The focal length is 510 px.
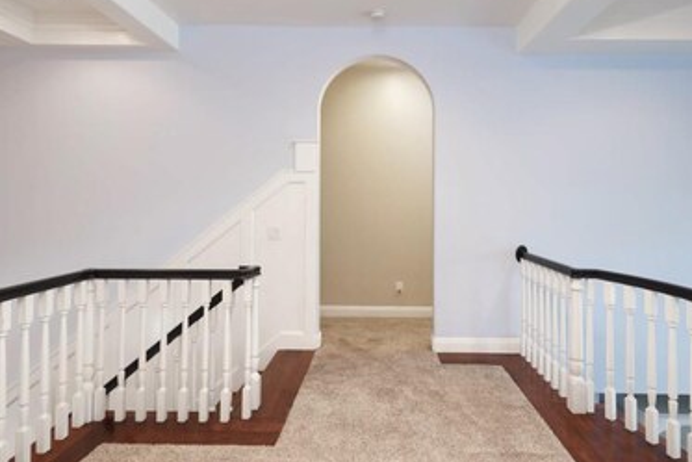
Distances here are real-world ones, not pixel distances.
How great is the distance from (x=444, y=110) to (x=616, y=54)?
5.02 feet

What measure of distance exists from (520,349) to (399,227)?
2.10 metres

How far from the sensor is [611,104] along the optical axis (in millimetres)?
4158

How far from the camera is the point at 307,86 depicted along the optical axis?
427 centimetres

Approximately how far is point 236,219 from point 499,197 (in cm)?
223

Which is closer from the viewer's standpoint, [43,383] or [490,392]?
[43,383]

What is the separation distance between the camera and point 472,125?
4234mm

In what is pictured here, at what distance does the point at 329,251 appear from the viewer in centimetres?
588

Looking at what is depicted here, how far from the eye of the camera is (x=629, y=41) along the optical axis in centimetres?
380

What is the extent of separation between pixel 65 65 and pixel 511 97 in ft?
12.5

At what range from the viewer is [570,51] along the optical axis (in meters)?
4.05

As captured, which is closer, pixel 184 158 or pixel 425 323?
pixel 184 158

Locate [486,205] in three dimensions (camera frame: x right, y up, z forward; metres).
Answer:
(1.22, 0.23, 4.26)

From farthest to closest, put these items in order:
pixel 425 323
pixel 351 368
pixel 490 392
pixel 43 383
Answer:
pixel 425 323
pixel 351 368
pixel 490 392
pixel 43 383

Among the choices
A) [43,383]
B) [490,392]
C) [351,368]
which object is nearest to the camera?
[43,383]

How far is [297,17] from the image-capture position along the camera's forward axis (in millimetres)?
4016

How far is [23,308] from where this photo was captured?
248cm

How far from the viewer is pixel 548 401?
10.2 ft

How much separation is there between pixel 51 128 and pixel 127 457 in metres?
3.10

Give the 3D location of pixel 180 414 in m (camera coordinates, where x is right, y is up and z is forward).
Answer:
(-0.90, -1.00, 2.90)

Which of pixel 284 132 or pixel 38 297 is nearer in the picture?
pixel 38 297

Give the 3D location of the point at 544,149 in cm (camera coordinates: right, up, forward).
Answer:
(171, 71, 422)

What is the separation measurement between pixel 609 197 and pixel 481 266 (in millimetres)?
1248
